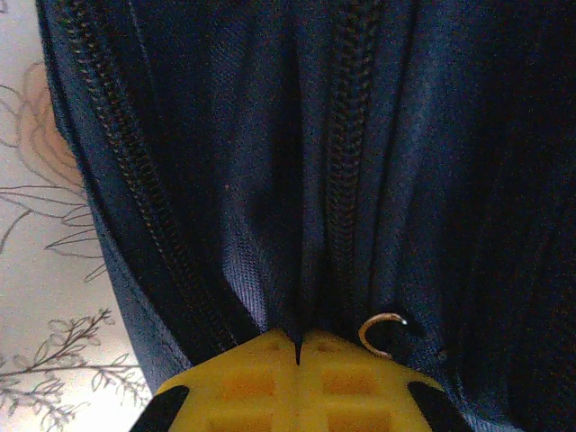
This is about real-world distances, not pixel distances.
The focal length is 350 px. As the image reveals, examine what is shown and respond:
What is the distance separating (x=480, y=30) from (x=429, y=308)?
5.7 centimetres

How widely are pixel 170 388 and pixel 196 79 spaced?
0.218 feet

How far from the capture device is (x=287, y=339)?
8.3 centimetres

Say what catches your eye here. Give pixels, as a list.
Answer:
- small metal ring (382, 333)

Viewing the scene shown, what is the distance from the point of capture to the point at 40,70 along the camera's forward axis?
8.6 cm

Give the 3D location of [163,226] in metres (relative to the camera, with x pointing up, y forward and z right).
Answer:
(-0.002, 0.087, -0.032)

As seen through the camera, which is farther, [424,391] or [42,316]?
[42,316]

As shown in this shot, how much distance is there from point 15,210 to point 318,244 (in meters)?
0.074

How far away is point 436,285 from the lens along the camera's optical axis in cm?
7.7

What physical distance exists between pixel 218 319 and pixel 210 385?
0.030 m

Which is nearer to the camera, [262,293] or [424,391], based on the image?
[424,391]

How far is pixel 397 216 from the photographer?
7.3 centimetres

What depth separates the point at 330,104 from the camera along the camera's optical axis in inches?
2.75

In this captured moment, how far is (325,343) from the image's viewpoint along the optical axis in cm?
8.1

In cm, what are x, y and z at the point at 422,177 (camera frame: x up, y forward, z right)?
(0.8, 7.2, 2.7)

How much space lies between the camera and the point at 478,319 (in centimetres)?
7.8

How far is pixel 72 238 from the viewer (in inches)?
3.59
